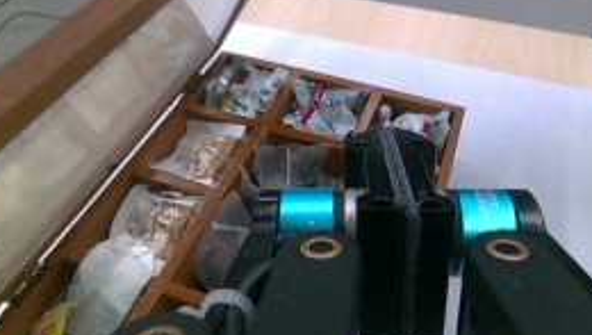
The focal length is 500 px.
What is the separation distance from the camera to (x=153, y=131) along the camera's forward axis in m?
0.339

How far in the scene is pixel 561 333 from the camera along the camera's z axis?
0.055m

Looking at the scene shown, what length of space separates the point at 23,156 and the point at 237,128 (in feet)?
0.634

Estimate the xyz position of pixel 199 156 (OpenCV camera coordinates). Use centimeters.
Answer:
(-6.2, -0.7, 32.7)

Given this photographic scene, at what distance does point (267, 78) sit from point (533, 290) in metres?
0.326

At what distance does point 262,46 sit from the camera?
1.595 feet

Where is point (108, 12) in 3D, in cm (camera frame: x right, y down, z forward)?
(-5.1, -4.3, 14.1)

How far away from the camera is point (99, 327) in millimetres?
256

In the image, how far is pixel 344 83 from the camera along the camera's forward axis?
364 mm

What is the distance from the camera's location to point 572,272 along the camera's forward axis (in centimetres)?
7.5

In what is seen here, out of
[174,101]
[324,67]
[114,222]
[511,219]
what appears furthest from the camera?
[324,67]

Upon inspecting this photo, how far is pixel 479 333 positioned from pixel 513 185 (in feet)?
1.025

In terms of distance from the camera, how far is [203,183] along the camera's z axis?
1.003ft

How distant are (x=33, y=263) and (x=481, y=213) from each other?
0.249 m

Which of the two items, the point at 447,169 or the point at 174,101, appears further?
the point at 174,101

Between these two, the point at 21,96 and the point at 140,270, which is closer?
the point at 21,96

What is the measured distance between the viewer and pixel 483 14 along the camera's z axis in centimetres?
164.7

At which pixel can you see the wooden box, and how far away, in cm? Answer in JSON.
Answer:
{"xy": [201, 176], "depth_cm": 31.5}
